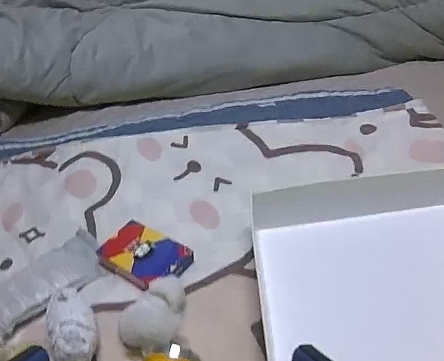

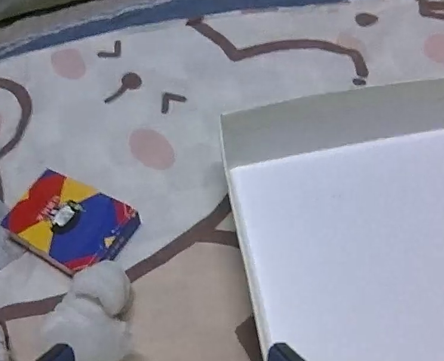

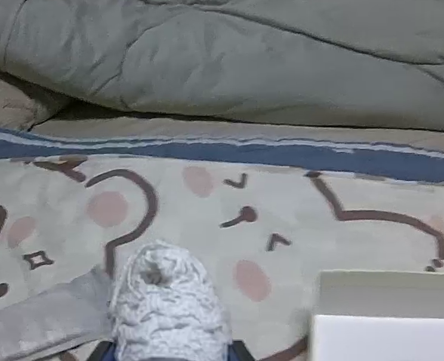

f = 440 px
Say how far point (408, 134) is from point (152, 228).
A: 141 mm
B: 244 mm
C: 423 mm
C: 423 mm
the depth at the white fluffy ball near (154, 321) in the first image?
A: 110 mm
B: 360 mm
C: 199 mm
B: 360 mm
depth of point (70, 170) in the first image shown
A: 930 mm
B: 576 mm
B: 576 mm
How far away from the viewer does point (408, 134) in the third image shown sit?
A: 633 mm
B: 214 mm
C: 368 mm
A: 633 mm
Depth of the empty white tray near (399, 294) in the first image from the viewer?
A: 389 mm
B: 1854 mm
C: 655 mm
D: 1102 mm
A: 389 mm
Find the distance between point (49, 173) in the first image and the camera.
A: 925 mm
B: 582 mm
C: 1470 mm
B: 582 mm
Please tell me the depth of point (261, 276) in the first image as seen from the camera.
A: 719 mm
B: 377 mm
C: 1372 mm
B: 377 mm
